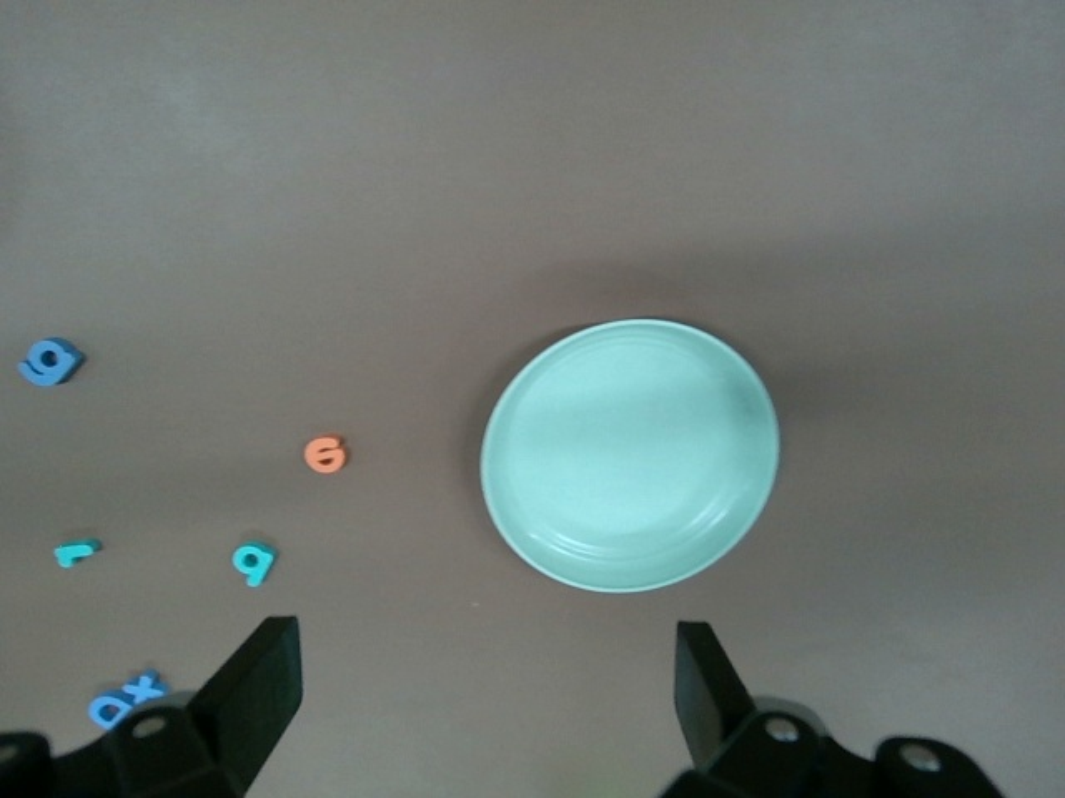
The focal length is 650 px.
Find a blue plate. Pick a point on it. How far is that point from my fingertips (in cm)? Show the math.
Where the fingertips would meet: at (494, 635), depth ≈ 16.4 cm
Blue plate: at (629, 449), depth ≈ 44.7 cm
Forward = object depth - fingertip depth = 44.7 - 16.4 = 28.3 cm
Right of the fingertips ≈ 7.5 cm
Down from the fingertips ≈ -2.6 cm
Distance = √(forward² + right² + down²) = √(28.3² + 7.5² + (-2.6)²) = 29.4 cm
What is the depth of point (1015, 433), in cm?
46.3
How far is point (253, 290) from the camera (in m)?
0.401
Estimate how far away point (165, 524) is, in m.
0.452
